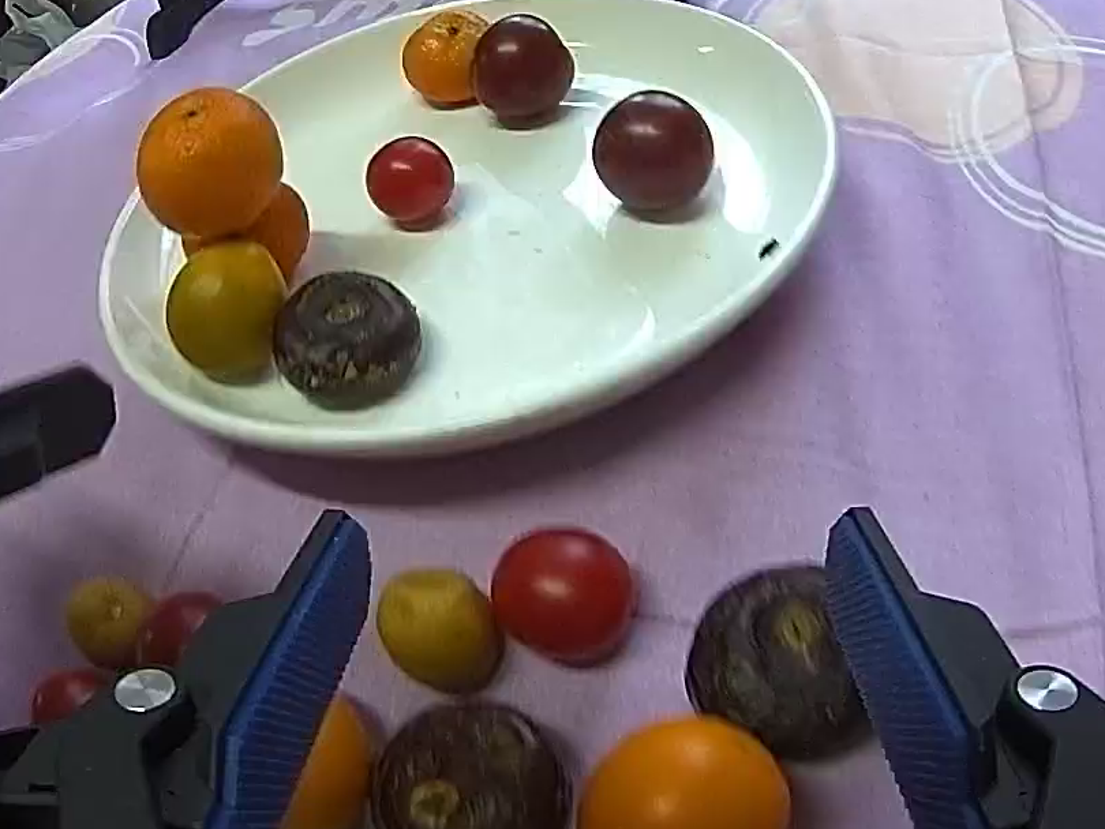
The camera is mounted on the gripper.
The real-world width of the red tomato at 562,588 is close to 30 millimetres.
